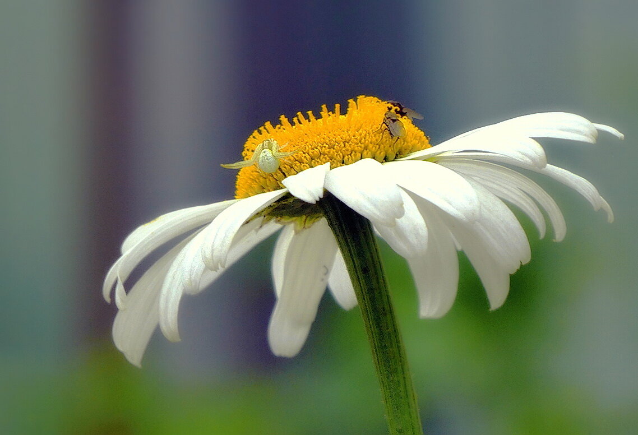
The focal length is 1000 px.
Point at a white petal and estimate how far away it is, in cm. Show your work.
Pixel: (545, 126)
Edge pixels: (457, 135), (595, 126)
Size in the image = √((595 - 457)² + (135 - 126)²) = 138 px
Physical size ≈ 1.5 cm
Distance from the camera = focal length · physical size / size in the image = 1000 · 1.5 / 138 = 10.9 cm
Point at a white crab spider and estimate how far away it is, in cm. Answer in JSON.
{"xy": [263, 157], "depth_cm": 11.5}
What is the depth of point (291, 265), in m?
0.14
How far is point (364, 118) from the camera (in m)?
0.12
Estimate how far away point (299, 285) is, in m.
0.14
